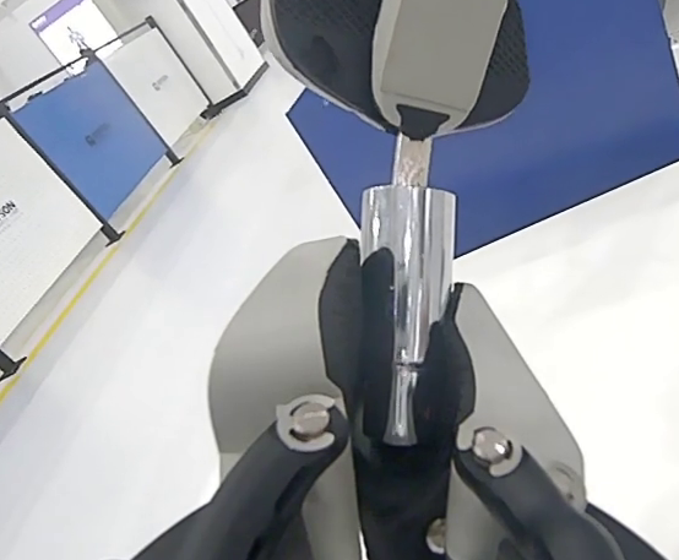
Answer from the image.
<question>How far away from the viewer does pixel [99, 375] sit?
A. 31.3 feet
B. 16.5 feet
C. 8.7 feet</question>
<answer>C</answer>
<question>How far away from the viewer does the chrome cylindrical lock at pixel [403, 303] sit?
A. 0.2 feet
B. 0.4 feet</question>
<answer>B</answer>
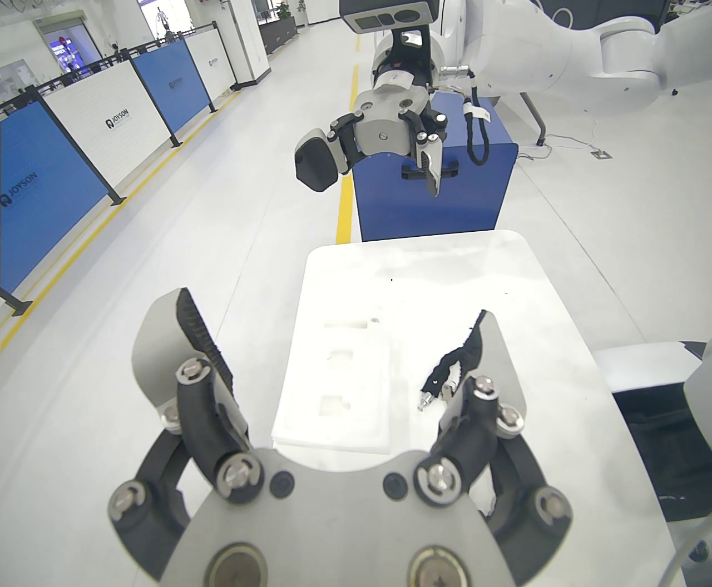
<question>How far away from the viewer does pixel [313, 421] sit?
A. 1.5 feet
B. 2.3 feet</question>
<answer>A</answer>
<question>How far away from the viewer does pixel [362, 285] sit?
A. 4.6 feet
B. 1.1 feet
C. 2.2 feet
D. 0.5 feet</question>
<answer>C</answer>
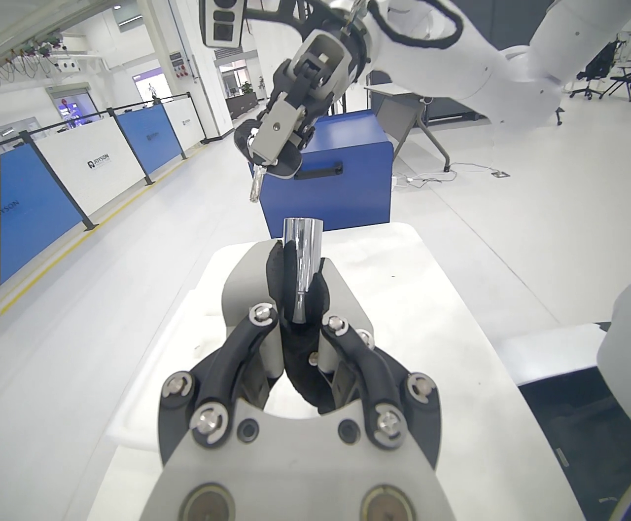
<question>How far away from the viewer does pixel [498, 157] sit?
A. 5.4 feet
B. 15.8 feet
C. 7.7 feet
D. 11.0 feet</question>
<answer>C</answer>
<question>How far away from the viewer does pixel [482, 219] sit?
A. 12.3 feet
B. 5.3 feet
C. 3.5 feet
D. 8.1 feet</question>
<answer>B</answer>
